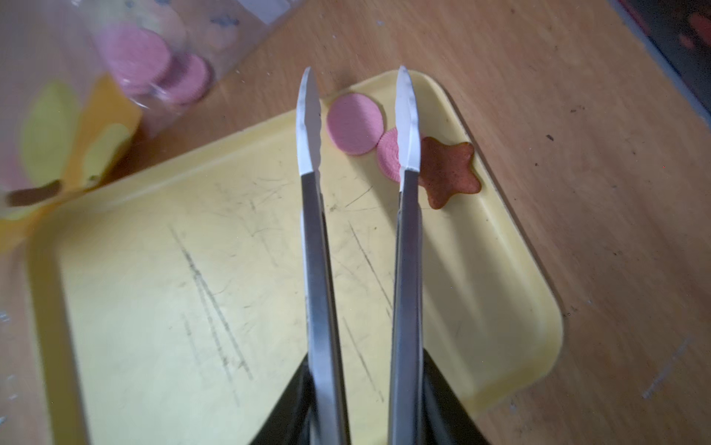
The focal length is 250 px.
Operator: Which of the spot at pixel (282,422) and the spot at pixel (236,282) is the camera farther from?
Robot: The spot at pixel (236,282).
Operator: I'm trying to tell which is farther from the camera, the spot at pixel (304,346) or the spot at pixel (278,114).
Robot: The spot at pixel (278,114).
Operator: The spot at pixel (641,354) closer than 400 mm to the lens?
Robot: Yes.
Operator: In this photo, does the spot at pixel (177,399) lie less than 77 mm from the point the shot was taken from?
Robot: No.
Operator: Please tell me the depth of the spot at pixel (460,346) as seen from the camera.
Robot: 164 mm.
